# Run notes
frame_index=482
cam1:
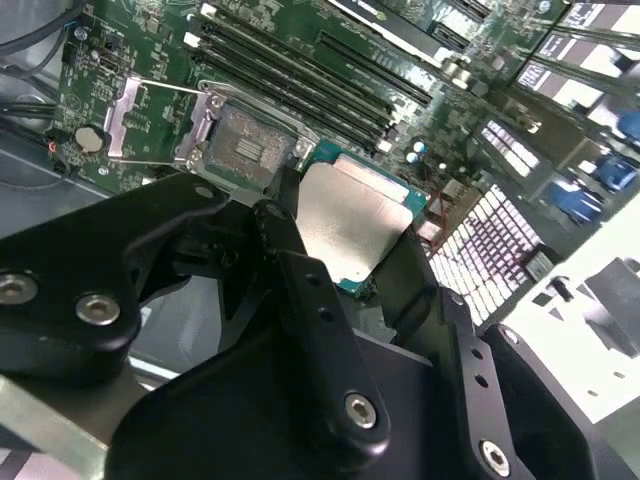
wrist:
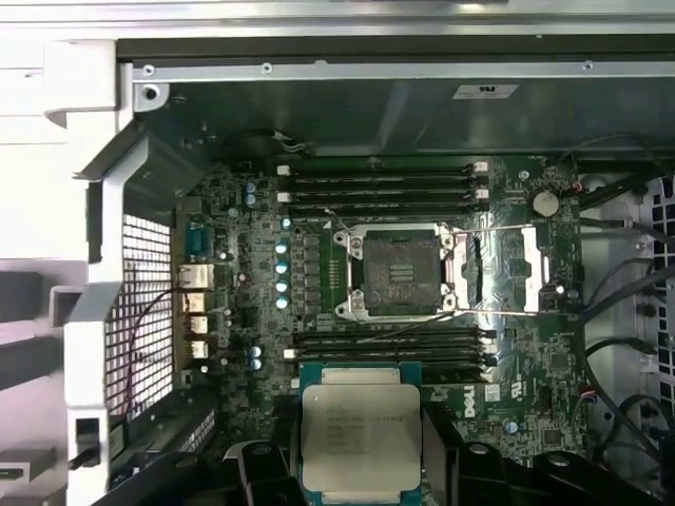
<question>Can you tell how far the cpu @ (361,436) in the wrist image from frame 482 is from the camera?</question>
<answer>It's 14.6cm away.</answer>
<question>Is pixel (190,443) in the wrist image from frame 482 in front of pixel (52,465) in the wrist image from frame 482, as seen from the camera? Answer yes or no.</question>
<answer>yes</answer>
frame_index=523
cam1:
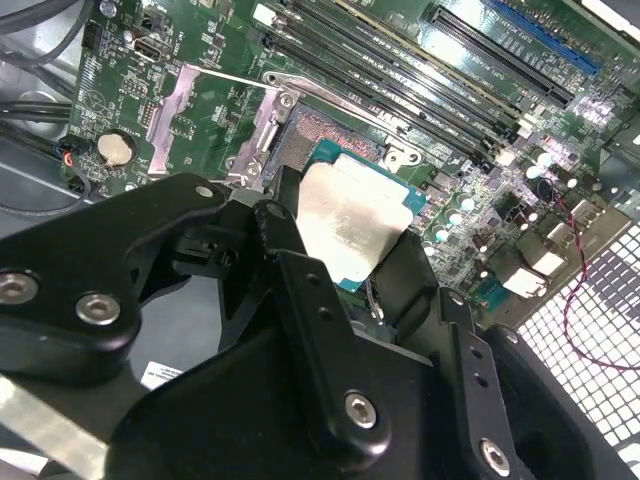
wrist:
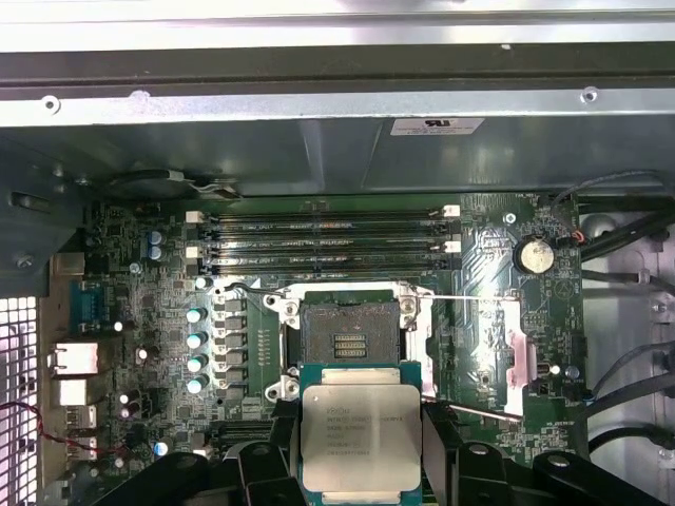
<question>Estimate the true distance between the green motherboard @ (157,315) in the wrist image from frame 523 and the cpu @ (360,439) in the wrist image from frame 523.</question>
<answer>It comes to 16.2cm.</answer>
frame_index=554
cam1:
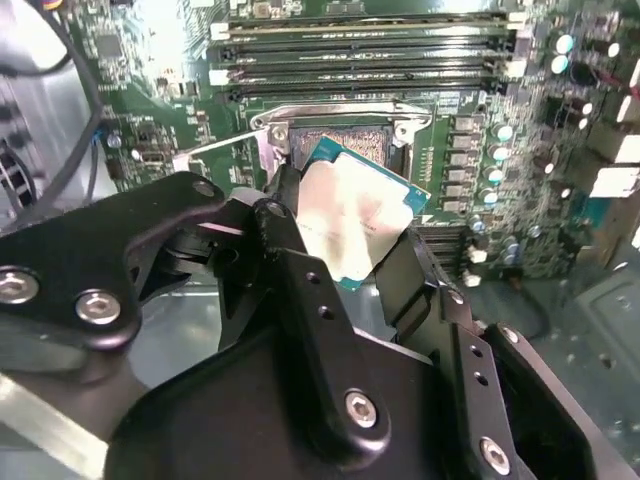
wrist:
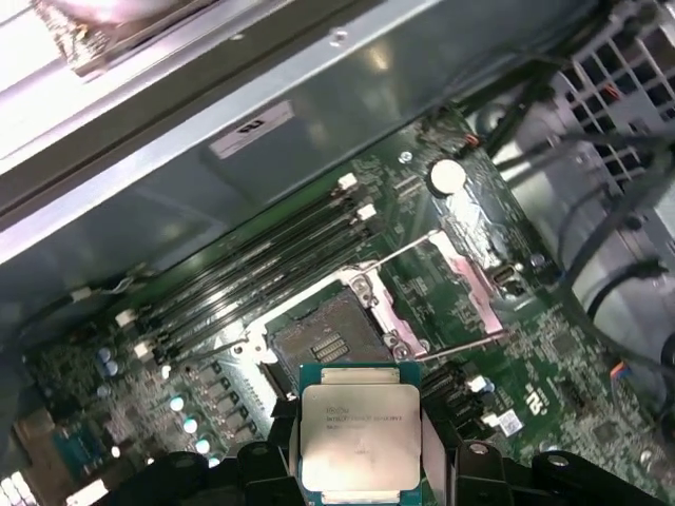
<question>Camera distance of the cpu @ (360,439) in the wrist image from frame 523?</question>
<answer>It's 14.5cm away.</answer>
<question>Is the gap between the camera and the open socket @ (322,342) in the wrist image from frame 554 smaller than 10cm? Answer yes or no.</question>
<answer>no</answer>
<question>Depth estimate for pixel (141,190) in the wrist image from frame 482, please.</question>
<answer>Looks like 22.2cm.</answer>
